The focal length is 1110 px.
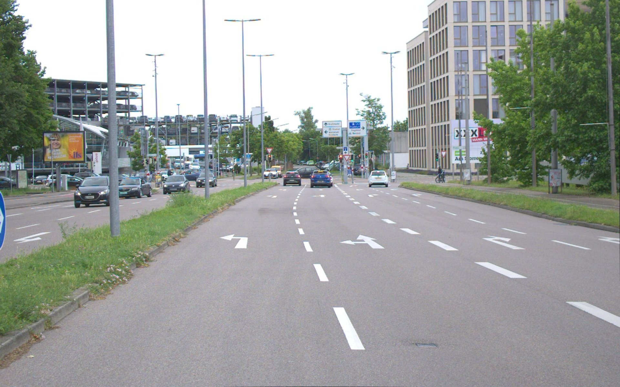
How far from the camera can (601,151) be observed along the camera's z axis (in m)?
52.3

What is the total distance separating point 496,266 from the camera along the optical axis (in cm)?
1827

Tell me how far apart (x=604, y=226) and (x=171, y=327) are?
77.2 feet

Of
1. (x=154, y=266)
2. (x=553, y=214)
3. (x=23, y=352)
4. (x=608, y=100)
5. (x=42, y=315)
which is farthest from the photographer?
(x=608, y=100)

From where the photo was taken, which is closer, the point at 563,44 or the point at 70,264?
the point at 70,264

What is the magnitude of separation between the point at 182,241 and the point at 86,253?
18.5 ft

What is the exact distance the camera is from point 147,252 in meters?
18.4

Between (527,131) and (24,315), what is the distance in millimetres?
60143

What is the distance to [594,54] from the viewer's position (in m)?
52.4

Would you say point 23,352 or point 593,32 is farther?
point 593,32

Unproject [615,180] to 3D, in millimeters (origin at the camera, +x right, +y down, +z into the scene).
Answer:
(14603, -419, 52474)

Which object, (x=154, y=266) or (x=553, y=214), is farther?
(x=553, y=214)

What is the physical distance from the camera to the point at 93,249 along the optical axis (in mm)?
18050

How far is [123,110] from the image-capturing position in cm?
2221

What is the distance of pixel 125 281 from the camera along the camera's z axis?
14.7 meters

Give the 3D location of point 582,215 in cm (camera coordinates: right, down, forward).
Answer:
(871, 82, 3507)

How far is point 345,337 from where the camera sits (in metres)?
10.2

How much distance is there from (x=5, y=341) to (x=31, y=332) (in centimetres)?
63

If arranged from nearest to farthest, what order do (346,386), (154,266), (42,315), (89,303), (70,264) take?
(346,386) < (42,315) < (89,303) < (70,264) < (154,266)

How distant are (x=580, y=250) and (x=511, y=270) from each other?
5319 millimetres

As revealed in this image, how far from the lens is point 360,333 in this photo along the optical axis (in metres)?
10.5

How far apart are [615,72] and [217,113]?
18812 millimetres

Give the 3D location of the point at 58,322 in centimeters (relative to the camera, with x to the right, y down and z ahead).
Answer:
(-237, 125, 1050)
